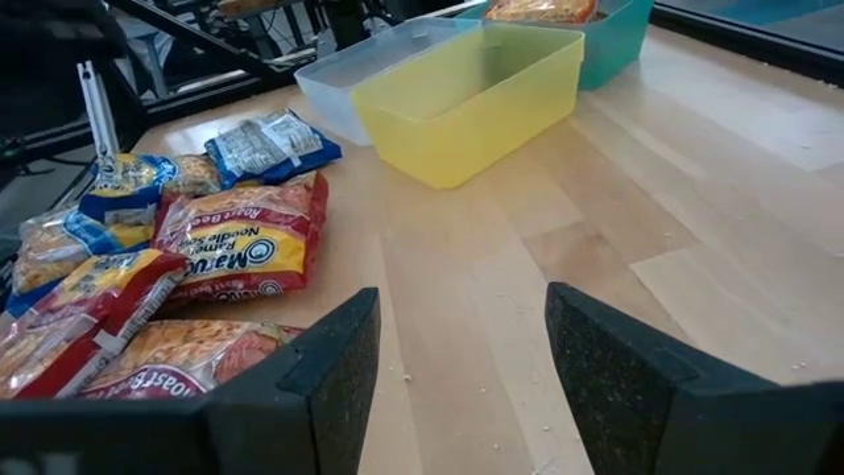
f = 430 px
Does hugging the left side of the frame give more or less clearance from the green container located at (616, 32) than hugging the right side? More.
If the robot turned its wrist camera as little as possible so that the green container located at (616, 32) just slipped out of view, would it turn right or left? Left.
